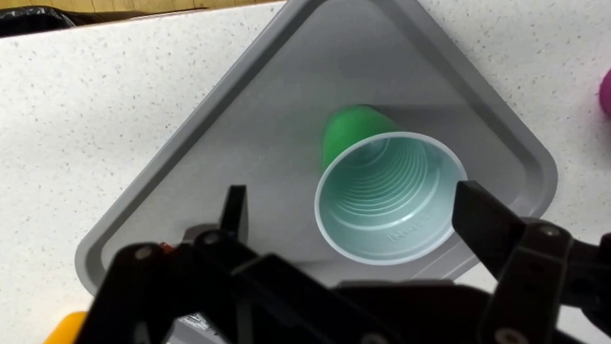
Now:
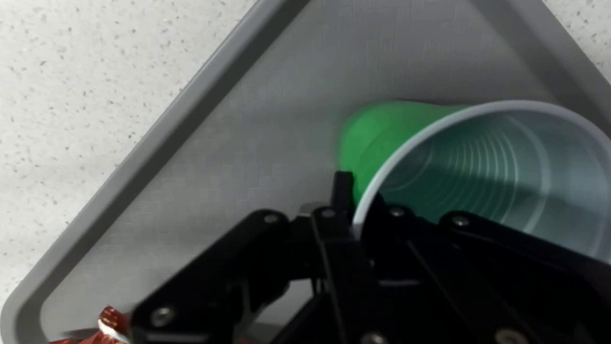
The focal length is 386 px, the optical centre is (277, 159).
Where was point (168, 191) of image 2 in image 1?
[194, 165]
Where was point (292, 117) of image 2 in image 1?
[282, 113]
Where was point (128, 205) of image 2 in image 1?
[165, 175]
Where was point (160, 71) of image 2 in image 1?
[188, 81]
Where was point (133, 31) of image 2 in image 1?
[169, 54]
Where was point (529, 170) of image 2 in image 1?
[429, 154]
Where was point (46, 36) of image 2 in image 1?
[107, 57]
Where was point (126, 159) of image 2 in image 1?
[163, 143]
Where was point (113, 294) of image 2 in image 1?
[155, 238]
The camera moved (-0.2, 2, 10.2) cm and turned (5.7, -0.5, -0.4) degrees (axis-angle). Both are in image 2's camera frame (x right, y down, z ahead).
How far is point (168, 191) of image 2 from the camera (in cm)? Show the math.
Match in image 1: (194, 165)
Lens distortion: small
Without the rotation = (194, 165) rotated by (-5.7, 0.5, 0.4) degrees = (197, 203)
Parallax in x = 197 − 168 = 29 px
Pixels from centre = 197 − 277 = -80 px
Depth = (focal length × move right − pixels from centre × move ahead) / parallax = (386 × (-0.2) − (-80) × 10.2) / 29 = (-77.2 − (-816)) / 29 = 738.8 / 29 = 25.5 cm
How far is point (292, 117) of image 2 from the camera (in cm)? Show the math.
Match in image 1: (282, 113)
Lens distortion: small
Without the rotation = (282, 113) rotated by (-5.7, 0.5, 0.4) degrees = (286, 152)
Parallax in y = 152 − 117 = 35 px
Pixels from centre = 152 − 159 = -7 px
Depth = (focal length × move down − pixels from centre × move ahead) / parallax = (386 × 2 − (-7) × 10.2) / 35 = (772 − (-71.4)) / 35 = 843.4 / 35 = 24.1 cm
